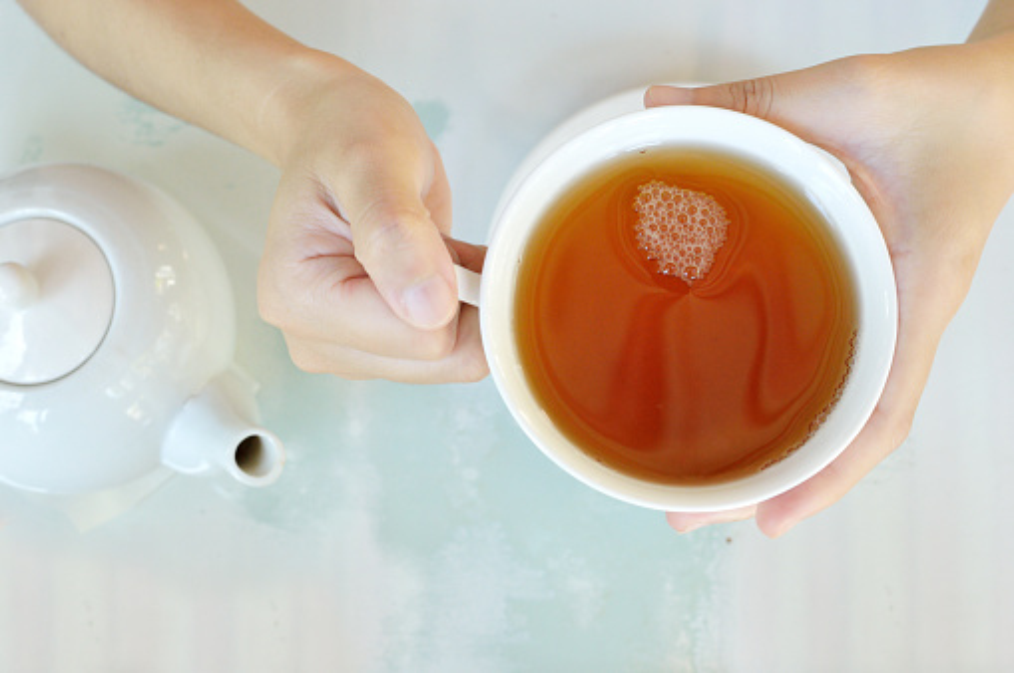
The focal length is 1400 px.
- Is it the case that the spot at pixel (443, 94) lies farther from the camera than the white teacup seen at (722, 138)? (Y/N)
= Y
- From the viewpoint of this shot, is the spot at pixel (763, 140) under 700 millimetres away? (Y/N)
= Y
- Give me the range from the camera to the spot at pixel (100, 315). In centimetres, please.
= 38.7
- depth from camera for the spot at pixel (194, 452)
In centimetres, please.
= 40.3
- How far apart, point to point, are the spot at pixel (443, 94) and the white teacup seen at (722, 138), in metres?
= 0.155
